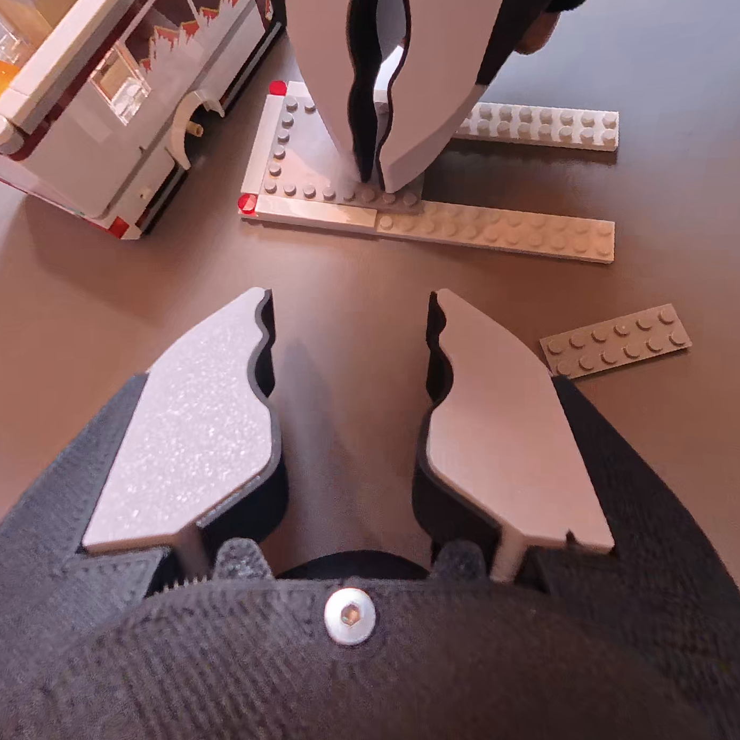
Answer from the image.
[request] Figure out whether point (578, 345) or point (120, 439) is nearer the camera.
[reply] point (120, 439)
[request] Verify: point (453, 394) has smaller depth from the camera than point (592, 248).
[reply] yes
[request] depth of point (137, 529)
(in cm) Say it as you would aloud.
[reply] six centimetres
